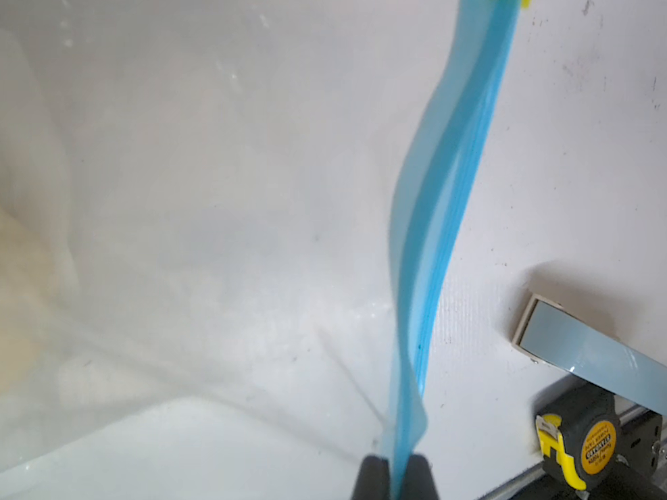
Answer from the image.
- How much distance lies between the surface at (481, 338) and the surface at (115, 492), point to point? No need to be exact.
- 0.23 metres
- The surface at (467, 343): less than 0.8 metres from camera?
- yes
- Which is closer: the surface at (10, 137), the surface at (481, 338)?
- the surface at (10, 137)
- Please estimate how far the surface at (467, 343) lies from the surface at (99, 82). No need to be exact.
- 0.25 metres
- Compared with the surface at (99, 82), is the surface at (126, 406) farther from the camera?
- yes
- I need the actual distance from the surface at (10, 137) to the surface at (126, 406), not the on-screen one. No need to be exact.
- 0.12 metres
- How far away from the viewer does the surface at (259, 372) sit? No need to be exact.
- 0.25 metres
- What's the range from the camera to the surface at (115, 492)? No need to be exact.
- 0.24 metres
